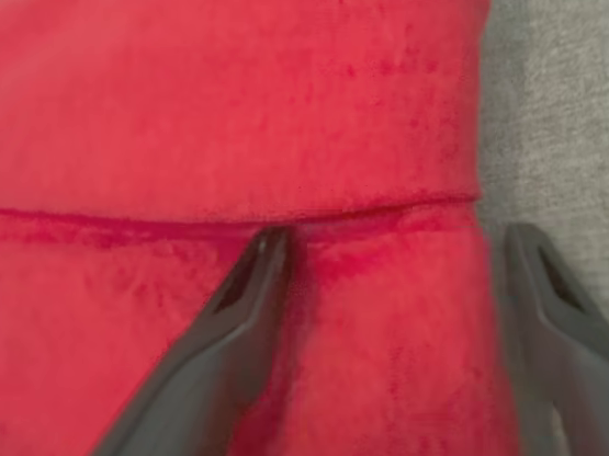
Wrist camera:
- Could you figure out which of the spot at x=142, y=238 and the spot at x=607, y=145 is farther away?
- The spot at x=142, y=238.
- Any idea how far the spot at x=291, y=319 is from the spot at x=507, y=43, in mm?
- 70 mm.
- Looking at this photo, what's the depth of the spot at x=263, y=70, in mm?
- 98 mm.
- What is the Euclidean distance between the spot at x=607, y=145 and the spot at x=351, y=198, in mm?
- 47 mm.
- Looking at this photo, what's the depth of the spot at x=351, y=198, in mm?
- 93 mm.
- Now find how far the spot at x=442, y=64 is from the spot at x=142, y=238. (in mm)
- 70 mm.
